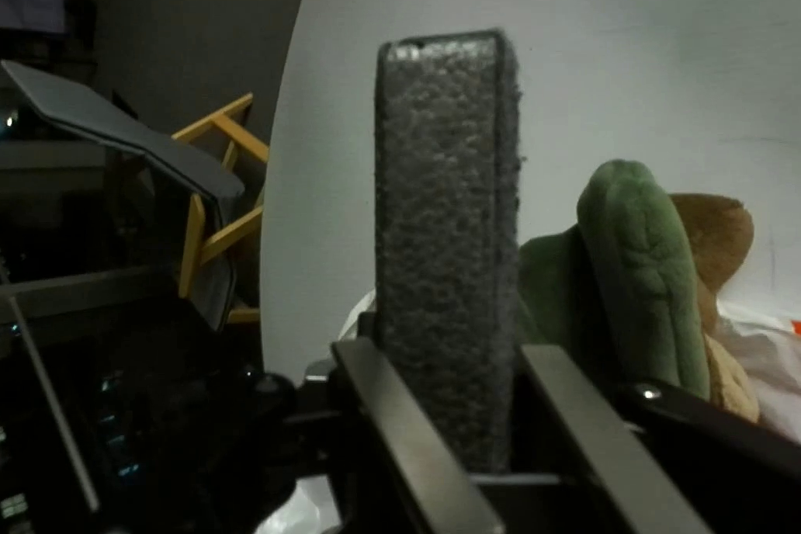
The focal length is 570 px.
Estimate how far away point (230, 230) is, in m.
1.768
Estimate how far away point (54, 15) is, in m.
3.612
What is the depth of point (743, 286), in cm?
22.0
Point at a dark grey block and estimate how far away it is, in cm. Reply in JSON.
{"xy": [445, 86], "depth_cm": 11.0}
